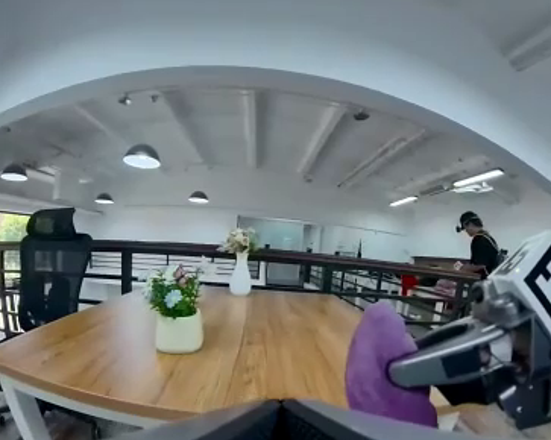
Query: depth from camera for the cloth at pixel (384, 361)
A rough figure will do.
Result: around 17 cm
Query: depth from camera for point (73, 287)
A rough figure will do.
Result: around 94 cm
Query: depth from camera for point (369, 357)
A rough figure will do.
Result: around 18 cm
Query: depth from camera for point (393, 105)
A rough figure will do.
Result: around 161 cm
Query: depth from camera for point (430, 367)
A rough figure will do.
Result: around 14 cm
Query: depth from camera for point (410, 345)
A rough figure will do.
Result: around 17 cm
